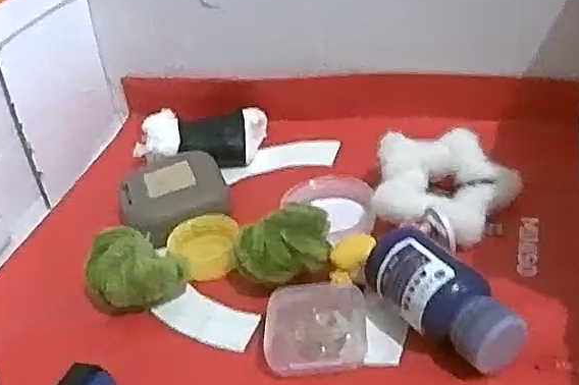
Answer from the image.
Cutting the print down the middle and keeping only the right piece, would you still have most of the box at [524, 31]? Format: JSON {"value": "yes"}
Which half of the frame is the worse place to drop a tool that must not touch the part of the box at [524, 31], right or left? Format: JSON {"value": "right"}
